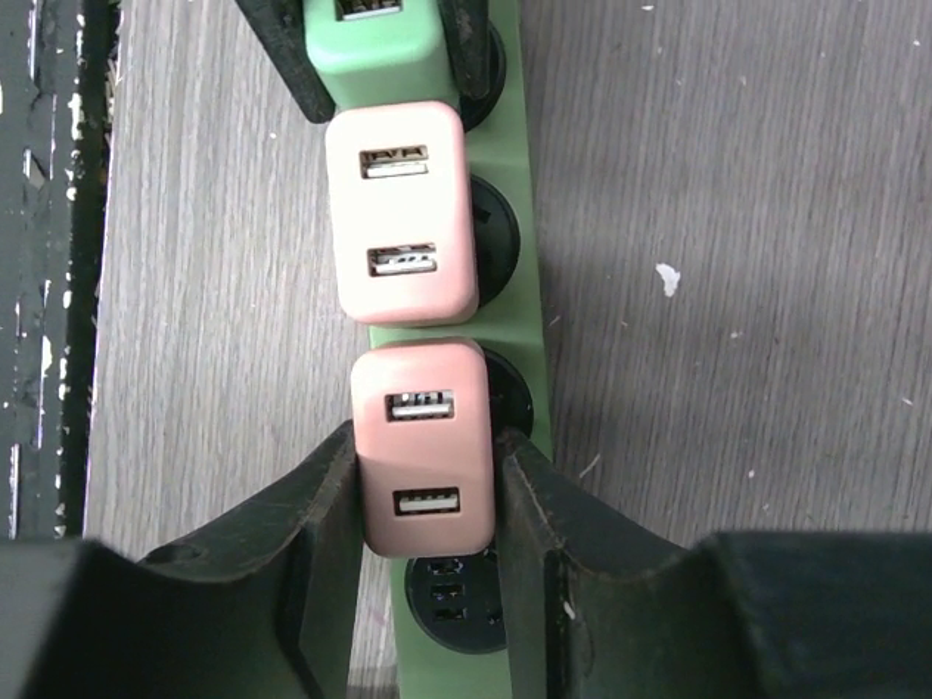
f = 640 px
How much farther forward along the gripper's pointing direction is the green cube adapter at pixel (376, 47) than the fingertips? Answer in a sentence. The forward offset of the green cube adapter at pixel (376, 47) from the gripper's fingertips along the approach axis is 35 mm.
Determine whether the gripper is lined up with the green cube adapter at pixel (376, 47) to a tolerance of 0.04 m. no
